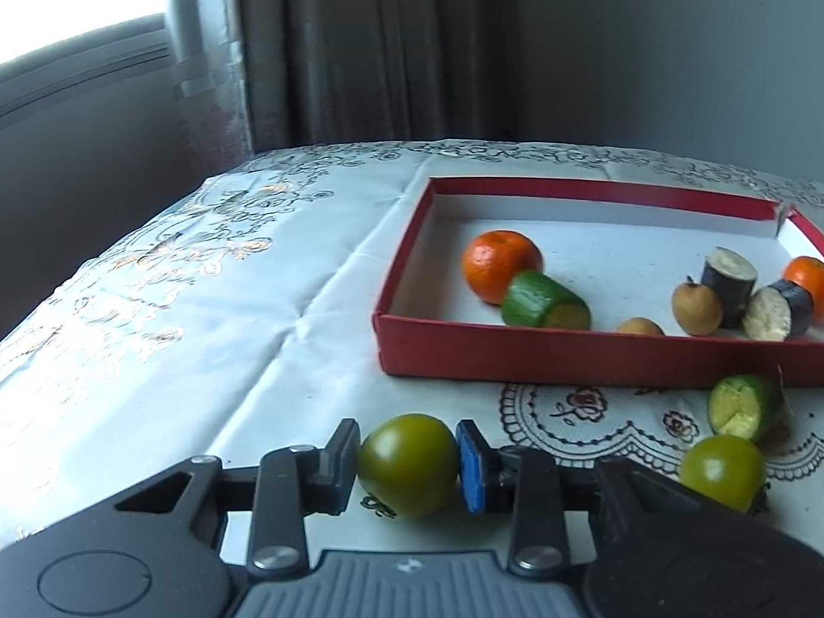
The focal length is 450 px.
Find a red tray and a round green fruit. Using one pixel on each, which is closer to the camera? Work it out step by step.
Red tray: pixel (602, 359), depth: about 17.7 cm
Round green fruit: pixel (406, 470), depth: about 12.6 cm
Depths: 12.6 < 17.7
Closer to the camera: round green fruit
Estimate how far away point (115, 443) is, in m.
0.180
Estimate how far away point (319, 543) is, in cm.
14.1
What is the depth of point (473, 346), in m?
0.186
